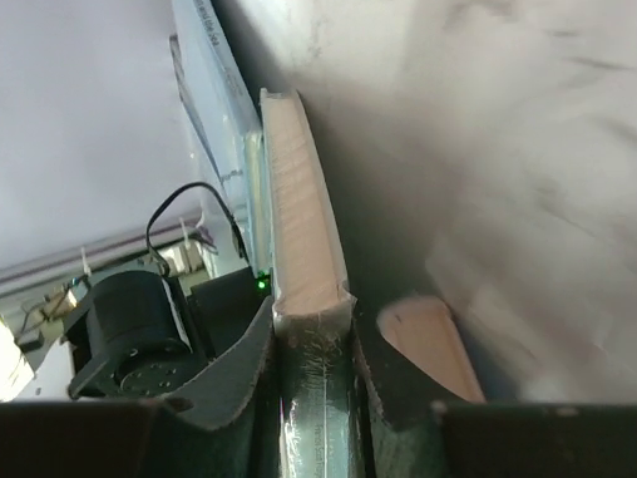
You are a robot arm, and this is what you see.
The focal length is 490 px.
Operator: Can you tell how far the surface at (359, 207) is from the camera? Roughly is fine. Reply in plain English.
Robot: Measured from the camera, the surface at (359, 207) is 0.21 m away.
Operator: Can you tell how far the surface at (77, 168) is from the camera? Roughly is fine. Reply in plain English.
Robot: Measured from the camera, the surface at (77, 168) is 0.59 m away.
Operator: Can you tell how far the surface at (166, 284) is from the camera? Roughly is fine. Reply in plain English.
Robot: Measured from the camera, the surface at (166, 284) is 0.37 m away.
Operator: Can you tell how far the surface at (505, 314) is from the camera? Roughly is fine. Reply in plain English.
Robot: Measured from the camera, the surface at (505, 314) is 0.14 m away.
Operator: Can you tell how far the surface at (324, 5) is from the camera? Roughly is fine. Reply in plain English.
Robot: Measured from the camera, the surface at (324, 5) is 0.18 m away.
